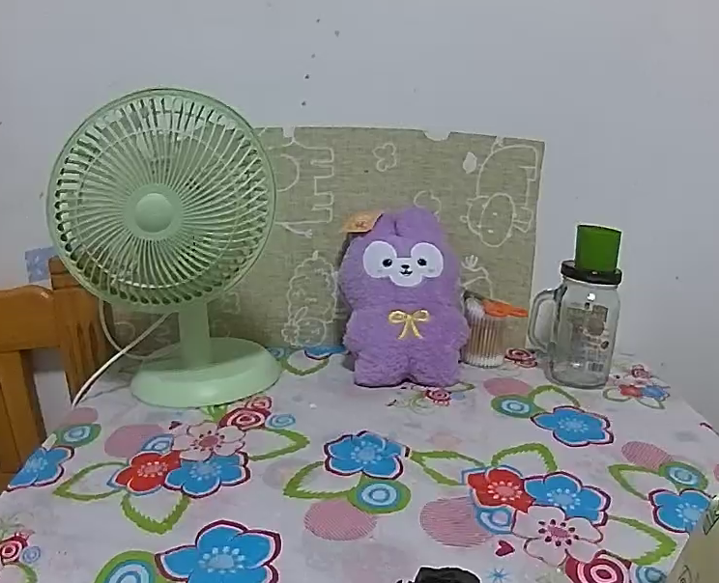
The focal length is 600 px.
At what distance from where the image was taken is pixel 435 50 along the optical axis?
2.315 feet

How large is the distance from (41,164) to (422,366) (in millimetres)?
563

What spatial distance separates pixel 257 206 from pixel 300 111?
228mm

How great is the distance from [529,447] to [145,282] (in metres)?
0.389

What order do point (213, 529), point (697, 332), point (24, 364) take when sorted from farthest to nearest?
point (697, 332) → point (24, 364) → point (213, 529)

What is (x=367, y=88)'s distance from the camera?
0.715 metres

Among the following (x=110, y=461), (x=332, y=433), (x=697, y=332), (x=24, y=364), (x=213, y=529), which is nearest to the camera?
(x=213, y=529)

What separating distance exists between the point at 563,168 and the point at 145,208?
1.705ft

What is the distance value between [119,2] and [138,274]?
41.0cm

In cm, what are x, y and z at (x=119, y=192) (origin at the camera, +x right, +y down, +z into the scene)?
(-21.2, -9.8, 50.2)

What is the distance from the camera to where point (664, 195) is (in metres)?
0.753

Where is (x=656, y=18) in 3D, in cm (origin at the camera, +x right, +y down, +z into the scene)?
(39.3, -40.6, 69.4)

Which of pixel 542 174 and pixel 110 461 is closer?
pixel 110 461

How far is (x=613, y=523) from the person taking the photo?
400 millimetres

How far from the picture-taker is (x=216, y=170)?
0.514 metres

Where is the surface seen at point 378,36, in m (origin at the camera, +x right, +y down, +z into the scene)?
(0.020, -0.325, 0.700)

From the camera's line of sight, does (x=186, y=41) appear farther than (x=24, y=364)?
No

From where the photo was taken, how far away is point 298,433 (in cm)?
54.1

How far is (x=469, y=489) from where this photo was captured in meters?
0.448

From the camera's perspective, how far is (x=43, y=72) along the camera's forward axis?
67.9 centimetres

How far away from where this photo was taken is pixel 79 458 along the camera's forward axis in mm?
492

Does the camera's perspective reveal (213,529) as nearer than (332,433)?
Yes

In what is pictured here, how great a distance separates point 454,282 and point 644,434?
27.6 centimetres
